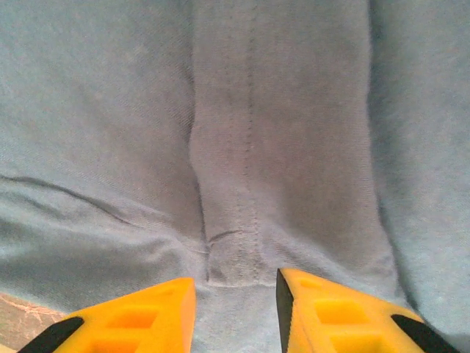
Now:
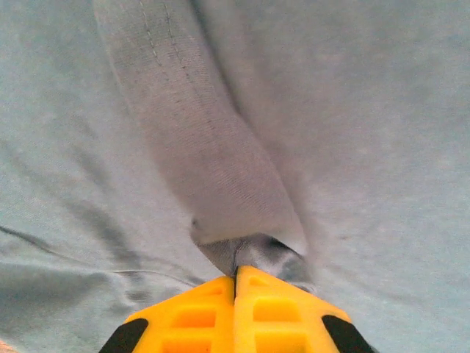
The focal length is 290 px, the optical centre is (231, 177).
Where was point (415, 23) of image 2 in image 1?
out of view
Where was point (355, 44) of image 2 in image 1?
out of view
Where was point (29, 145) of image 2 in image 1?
[107, 91]
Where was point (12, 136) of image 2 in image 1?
[88, 79]
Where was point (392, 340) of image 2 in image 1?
out of view
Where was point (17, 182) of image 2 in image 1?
[91, 138]
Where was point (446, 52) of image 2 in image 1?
out of view
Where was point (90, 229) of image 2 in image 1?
[173, 197]
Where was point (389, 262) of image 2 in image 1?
out of view
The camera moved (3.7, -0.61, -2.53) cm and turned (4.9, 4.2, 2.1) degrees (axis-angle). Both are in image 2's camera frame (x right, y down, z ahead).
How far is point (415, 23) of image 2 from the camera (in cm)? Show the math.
In image 1: out of view, so can't triangulate
Depth ≈ 10.1 cm
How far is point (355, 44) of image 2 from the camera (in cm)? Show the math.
In image 1: out of view, so can't triangulate
Depth ≈ 10.5 cm
